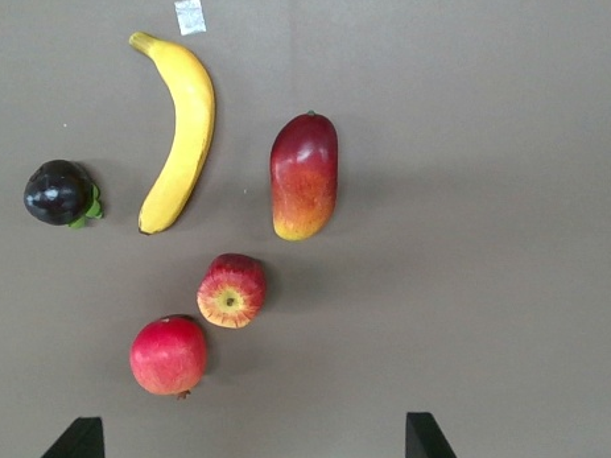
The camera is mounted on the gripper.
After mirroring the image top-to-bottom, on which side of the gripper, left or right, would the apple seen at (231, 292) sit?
Left
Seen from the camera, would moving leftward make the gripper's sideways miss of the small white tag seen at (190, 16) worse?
No
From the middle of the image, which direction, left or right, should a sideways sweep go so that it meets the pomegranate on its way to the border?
Left
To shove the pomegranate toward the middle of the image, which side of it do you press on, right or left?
Left
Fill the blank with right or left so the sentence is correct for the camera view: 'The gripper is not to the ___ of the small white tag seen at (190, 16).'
Left
